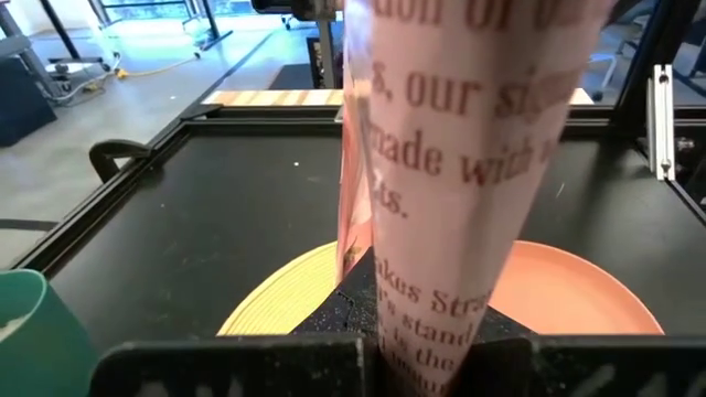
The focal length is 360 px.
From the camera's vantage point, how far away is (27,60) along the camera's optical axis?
9.182 feet

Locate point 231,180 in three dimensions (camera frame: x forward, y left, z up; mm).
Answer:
(522, 183, 31)

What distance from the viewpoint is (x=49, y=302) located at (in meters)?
0.25

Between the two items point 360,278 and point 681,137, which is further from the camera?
point 681,137

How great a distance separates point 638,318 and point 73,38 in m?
5.52

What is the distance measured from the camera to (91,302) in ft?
1.20

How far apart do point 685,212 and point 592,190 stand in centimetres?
9.3

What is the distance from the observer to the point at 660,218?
399mm

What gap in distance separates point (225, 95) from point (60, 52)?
13.529 ft

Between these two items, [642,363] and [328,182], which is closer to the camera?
[642,363]

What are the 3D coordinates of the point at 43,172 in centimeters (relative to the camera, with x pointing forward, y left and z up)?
(221.8, 196.6, 18.3)

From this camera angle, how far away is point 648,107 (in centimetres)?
47.6

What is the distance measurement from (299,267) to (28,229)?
2.15 meters

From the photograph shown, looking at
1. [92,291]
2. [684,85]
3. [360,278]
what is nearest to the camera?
[360,278]

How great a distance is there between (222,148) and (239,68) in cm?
313.6

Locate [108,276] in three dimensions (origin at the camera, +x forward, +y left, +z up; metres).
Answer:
(0.394, 0.276, -0.083)

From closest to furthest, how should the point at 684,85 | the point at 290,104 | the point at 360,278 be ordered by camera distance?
the point at 360,278 → the point at 290,104 → the point at 684,85

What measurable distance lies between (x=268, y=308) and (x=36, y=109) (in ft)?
11.26

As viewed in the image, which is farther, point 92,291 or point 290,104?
point 290,104

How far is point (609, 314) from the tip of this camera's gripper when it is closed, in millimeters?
287

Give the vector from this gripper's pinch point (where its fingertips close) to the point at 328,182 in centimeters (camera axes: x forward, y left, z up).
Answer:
(38.9, 5.0, 4.6)

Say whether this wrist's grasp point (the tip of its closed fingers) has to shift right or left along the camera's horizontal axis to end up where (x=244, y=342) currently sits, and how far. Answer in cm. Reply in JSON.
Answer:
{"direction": "left", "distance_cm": 2.1}

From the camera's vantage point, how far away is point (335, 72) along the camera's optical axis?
6.439 ft

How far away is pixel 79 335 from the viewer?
0.918 feet

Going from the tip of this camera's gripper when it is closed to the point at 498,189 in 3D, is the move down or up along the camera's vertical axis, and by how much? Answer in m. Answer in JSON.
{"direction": "up", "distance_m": 0.020}

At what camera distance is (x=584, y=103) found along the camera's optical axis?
603mm

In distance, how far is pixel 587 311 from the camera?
30.6cm
